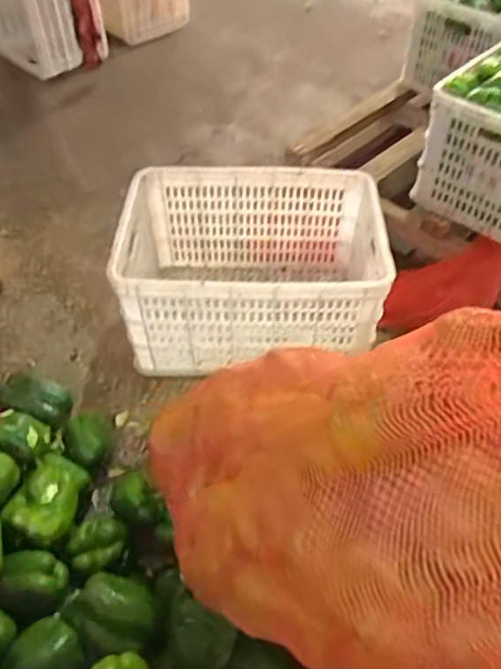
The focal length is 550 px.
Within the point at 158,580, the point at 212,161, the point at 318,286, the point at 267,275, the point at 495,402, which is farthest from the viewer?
the point at 212,161

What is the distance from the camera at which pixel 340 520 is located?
0.44m

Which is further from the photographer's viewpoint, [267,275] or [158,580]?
[267,275]

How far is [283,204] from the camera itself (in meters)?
1.21

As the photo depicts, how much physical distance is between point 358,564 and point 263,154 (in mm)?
1614

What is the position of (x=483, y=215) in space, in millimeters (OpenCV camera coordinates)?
(523, -269, 1175)

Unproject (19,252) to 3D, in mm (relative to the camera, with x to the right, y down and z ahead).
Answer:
(-561, -204, 1358)

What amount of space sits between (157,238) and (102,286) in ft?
0.63

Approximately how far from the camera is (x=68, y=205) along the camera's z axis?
4.742 ft

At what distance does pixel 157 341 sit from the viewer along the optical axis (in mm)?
1083

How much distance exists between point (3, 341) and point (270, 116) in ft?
3.73

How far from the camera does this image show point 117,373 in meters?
1.18

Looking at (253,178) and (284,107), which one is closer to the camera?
(253,178)

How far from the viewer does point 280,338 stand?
1.05 m

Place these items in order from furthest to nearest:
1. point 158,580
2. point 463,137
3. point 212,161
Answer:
point 212,161 → point 463,137 → point 158,580

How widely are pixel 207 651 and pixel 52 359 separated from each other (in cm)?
68.1

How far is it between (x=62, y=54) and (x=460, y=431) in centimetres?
210.7

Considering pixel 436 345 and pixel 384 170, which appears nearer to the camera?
pixel 436 345

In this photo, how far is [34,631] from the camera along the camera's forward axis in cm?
74.9

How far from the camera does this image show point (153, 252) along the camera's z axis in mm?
1300

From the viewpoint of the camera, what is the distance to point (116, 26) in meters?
2.12

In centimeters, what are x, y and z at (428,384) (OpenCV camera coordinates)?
(13.0, 3.6, 39.3)

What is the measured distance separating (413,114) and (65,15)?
48.92 inches
